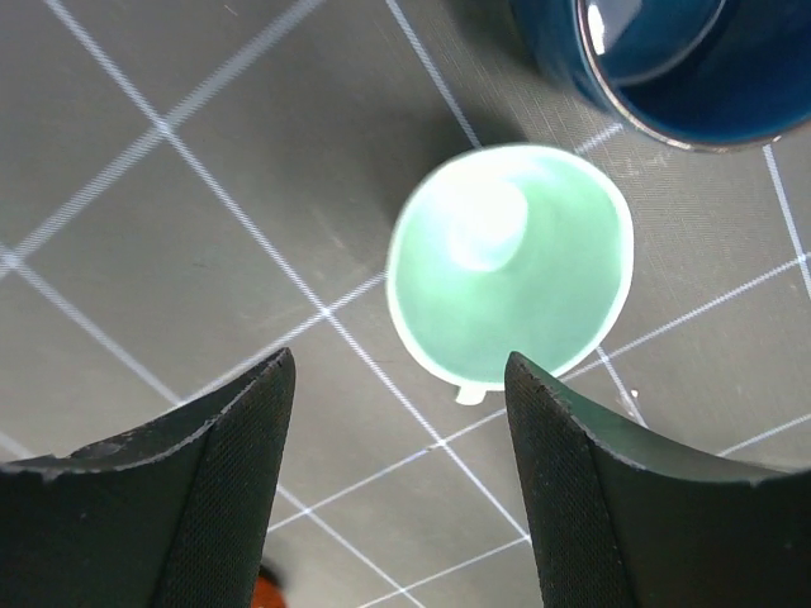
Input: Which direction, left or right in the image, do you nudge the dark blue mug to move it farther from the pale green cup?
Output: right
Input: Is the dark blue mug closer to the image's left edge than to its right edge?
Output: no
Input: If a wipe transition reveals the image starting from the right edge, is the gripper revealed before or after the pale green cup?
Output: after
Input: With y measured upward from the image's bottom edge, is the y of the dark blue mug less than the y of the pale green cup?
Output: no
